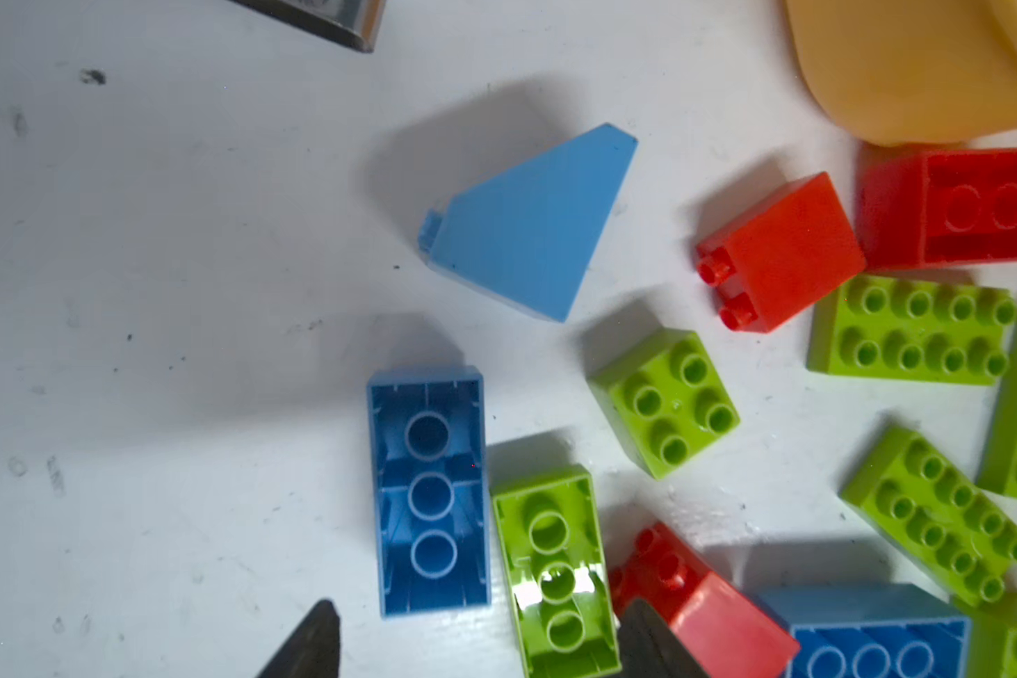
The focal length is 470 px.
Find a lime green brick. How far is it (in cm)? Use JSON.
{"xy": [543, 508], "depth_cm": 14.9}
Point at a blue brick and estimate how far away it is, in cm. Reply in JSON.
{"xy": [427, 407], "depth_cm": 13.2}
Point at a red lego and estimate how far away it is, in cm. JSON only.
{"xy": [742, 647], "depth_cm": 13.8}
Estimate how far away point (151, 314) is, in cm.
14.0
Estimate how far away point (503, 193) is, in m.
0.117
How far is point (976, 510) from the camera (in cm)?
16.4
